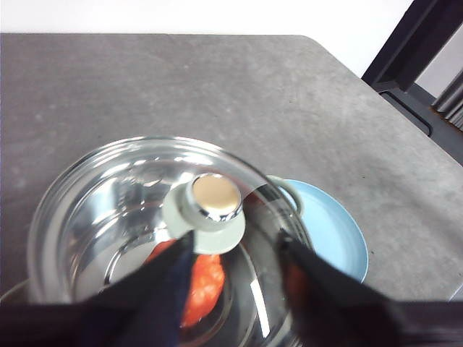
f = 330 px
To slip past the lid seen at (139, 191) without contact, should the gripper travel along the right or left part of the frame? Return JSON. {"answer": "right"}
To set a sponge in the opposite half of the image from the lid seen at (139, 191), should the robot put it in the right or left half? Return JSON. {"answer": "right"}
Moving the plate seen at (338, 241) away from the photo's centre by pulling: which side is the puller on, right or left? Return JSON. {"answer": "right"}
